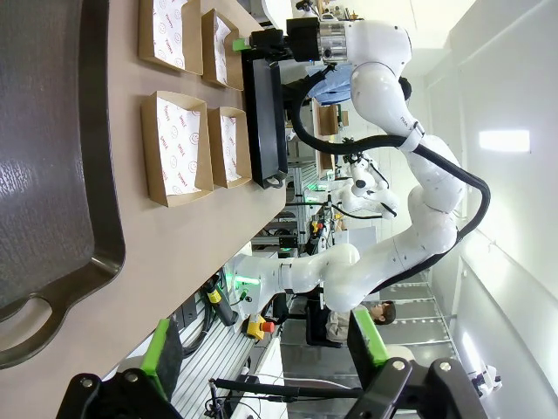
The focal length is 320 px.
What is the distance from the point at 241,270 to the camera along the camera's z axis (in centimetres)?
98.8

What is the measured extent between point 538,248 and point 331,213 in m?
1.925

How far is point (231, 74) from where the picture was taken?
64.3cm

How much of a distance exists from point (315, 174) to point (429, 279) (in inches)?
133.60

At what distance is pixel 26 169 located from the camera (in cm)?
20.4

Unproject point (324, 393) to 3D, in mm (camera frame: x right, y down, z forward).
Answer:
(112, 384, 606)

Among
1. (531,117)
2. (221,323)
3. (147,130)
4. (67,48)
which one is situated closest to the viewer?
(67,48)

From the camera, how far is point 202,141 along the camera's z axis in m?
0.486

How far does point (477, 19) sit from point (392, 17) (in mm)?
1411

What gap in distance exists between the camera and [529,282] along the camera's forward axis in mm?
2017

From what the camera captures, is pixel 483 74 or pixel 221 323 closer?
pixel 221 323

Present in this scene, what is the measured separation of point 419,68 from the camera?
13.248 ft

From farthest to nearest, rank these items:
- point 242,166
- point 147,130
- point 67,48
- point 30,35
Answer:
point 242,166 > point 147,130 > point 67,48 > point 30,35

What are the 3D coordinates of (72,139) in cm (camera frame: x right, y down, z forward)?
(-19.2, -7.3, 25.4)

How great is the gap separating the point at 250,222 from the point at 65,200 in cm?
53.0

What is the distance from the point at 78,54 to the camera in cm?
24.7

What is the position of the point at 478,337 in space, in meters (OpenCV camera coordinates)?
(2.371, 1.405, 2.930)

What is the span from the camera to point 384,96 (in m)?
0.486

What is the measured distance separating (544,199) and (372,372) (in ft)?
9.103

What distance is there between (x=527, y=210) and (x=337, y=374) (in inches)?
118.48

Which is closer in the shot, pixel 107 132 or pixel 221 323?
pixel 107 132

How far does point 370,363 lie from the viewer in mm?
99

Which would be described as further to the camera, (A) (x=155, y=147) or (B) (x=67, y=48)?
(A) (x=155, y=147)
